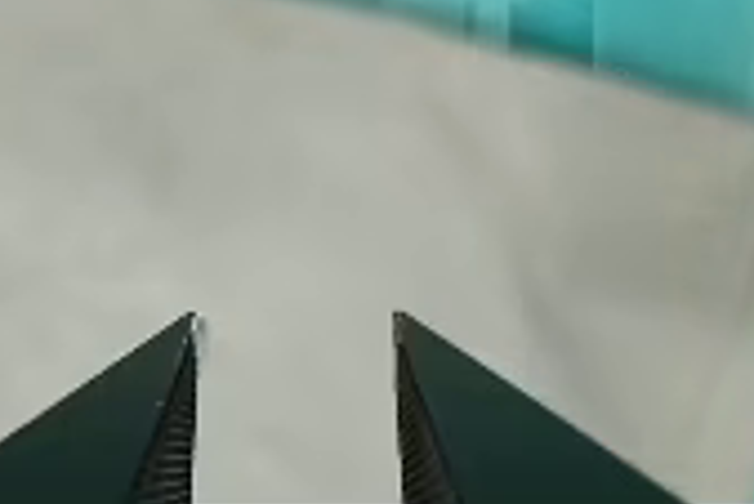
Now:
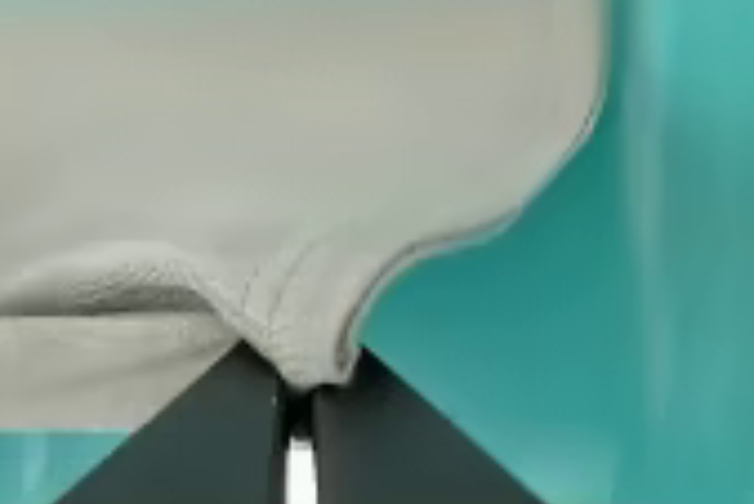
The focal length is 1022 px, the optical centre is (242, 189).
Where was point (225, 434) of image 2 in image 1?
on the gripper
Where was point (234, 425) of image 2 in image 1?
on the gripper
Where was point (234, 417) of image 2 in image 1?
on the gripper
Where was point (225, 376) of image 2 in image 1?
on the gripper
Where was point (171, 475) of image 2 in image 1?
on the gripper
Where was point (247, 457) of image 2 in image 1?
on the gripper
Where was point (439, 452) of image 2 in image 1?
on the gripper
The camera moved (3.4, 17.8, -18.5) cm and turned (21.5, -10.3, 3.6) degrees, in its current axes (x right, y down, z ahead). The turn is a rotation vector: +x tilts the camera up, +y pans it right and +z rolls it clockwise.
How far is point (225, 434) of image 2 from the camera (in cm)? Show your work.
Same point in image 1: it moves with the camera, so can't triangulate
Depth ≈ 12.0 cm
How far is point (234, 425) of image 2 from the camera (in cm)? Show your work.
Same point in image 1: it moves with the camera, so can't triangulate
Depth ≈ 12.2 cm
